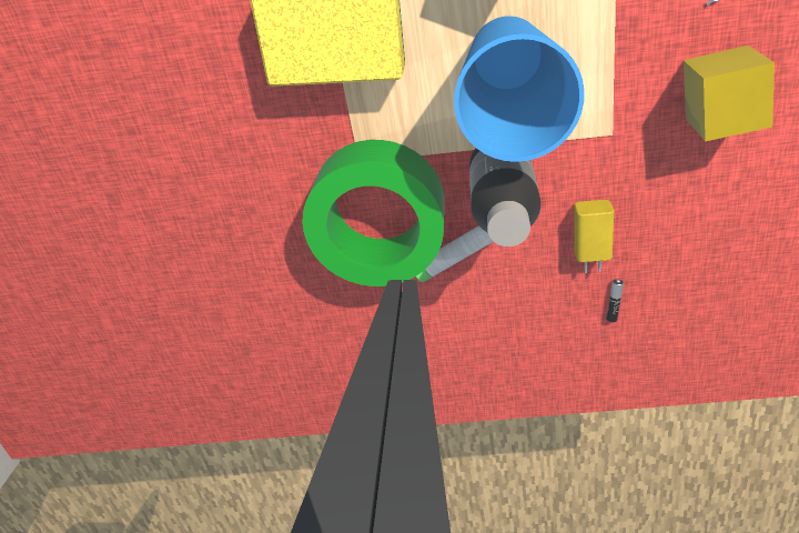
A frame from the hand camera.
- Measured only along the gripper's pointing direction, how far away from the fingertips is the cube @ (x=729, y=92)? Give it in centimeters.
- approximately 31.4 cm
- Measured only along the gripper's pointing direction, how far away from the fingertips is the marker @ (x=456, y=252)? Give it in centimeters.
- approximately 34.6 cm
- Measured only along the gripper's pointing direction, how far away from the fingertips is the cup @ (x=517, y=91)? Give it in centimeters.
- approximately 35.2 cm
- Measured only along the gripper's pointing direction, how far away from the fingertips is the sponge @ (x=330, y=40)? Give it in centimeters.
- approximately 33.1 cm
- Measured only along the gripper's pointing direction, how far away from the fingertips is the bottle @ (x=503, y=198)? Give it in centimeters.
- approximately 27.1 cm
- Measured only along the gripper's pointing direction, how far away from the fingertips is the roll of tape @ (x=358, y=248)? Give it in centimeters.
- approximately 34.1 cm
